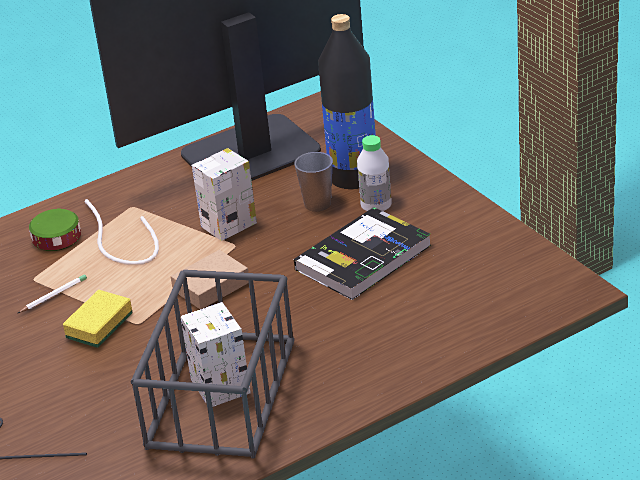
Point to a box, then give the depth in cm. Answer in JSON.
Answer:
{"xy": [224, 194], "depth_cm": 269.8}

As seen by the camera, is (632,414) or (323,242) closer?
(323,242)

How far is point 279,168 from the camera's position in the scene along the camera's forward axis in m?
2.907

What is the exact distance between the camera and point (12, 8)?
5355 millimetres

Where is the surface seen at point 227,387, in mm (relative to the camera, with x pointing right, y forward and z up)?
(-127, 2229, -202)

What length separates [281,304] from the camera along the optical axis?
8.483ft

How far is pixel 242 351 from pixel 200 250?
39.4cm

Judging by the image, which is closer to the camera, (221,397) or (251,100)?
(221,397)

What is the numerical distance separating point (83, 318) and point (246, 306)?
0.257 m

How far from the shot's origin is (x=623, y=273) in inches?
153.59

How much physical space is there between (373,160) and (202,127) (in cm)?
195.8

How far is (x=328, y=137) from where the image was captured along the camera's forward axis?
280.4 centimetres

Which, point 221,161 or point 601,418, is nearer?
point 221,161

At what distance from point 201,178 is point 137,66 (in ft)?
0.746

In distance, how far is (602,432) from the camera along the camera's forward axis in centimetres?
345.2

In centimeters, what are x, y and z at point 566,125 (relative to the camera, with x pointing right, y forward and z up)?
(55.3, 365.0, 25.7)

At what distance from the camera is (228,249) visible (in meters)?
2.717

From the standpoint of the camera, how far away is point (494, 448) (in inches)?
135.41
